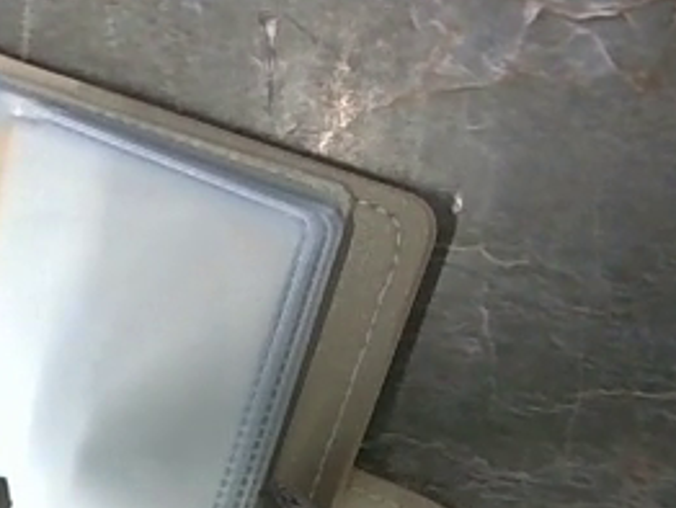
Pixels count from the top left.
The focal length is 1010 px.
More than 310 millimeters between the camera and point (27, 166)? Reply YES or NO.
NO.
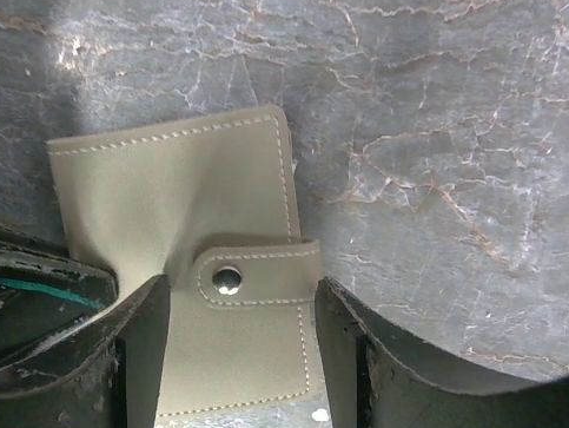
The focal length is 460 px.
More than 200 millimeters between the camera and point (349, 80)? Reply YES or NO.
NO.
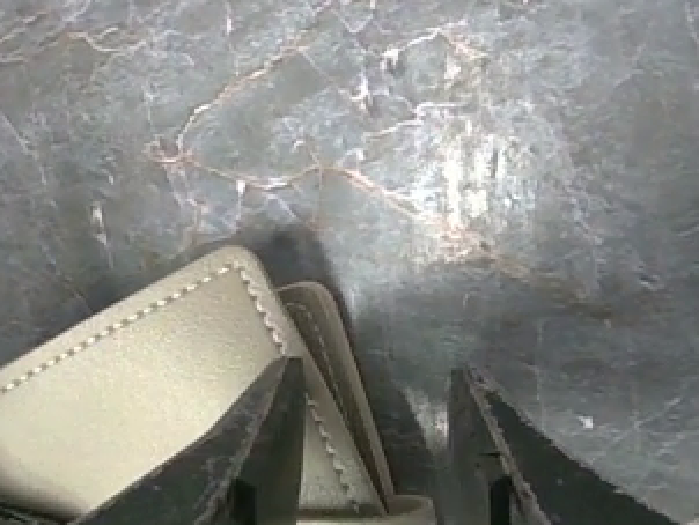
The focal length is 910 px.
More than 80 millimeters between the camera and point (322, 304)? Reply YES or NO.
YES.
